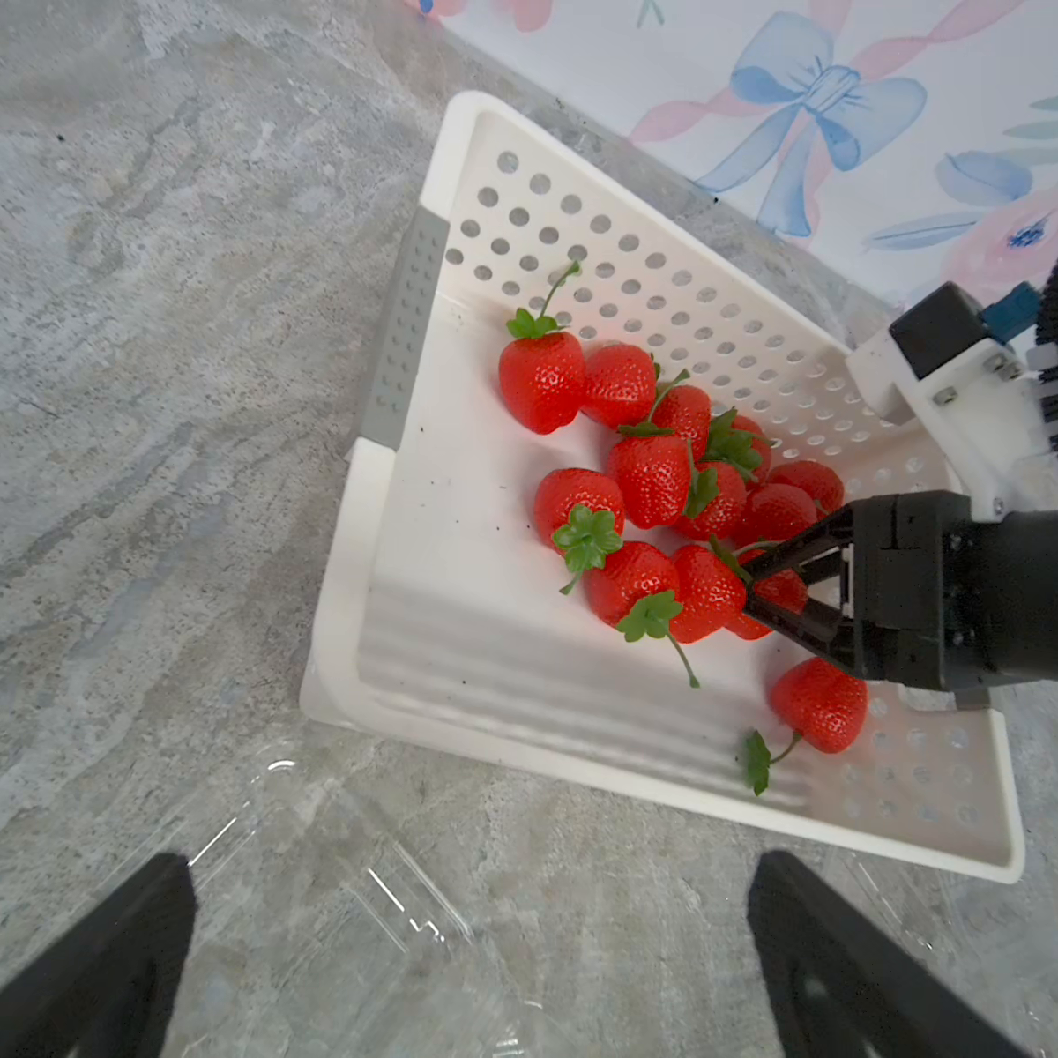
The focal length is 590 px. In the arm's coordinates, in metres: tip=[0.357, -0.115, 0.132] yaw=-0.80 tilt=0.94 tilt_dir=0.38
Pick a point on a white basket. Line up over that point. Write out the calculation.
White basket: pixel (456, 659)
Spot straight below the gripper: (309, 830)
Error right in the picture: about 0.052 m
Error up in the picture: about 0.057 m
Picture right, in the arm's axes = (cos(yaw), sin(yaw)) = (cos(-0.80), sin(-0.80)) = (0.697, -0.717)
Picture up, in the arm's axes = (-sin(yaw), cos(yaw)) = (0.717, 0.697)
Move = error right * picture right + error up * picture up = 0.052 * (0.697, -0.717) + 0.057 * (0.717, 0.697) = (0.077, 0.002) m
New position = tip + move = (0.357, -0.115) + (0.077, 0.002) = (0.434, -0.113) m
Length of the move = sqrt(0.077^2 + 0.002^2) = 0.077 m
Lined up to begin with (within 0.02 m)? 0.077 >= 0.02, so no
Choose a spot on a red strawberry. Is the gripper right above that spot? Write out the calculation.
Red strawberry: pixel (621, 387)
Spot straight below the gripper: (309, 830)
Error right in the picture: about 0.120 m
Error up in the picture: about 0.175 m
Picture right, in the arm's axes = (cos(yaw), sin(yaw)) = (cos(-0.80), sin(-0.80)) = (0.697, -0.717)
Picture up, in the arm's axes = (-sin(yaw), cos(yaw)) = (0.717, 0.697)
Move = error right * picture right + error up * picture up = 0.120 * (0.697, -0.717) + 0.175 * (0.717, 0.697) = (0.209, 0.036) m
New position = tip + move = (0.357, -0.115) + (0.209, 0.036) = (0.566, -0.079) m
Length of the move = sqrt(0.209^2 + 0.036^2) = 0.212 m
Lined up (within 0.02 m)? 0.212 >= 0.02, so no
